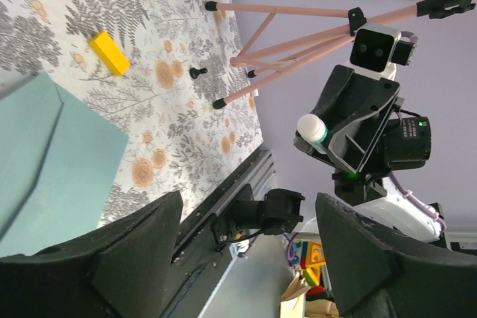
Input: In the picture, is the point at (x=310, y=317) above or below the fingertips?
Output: Below
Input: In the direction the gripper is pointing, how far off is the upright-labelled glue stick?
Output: 2.8 inches
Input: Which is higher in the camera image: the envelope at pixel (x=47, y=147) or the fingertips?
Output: The envelope at pixel (x=47, y=147)
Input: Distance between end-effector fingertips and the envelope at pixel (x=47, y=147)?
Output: 9.9 inches
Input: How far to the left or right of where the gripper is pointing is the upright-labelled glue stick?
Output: Right by 1.9 inches
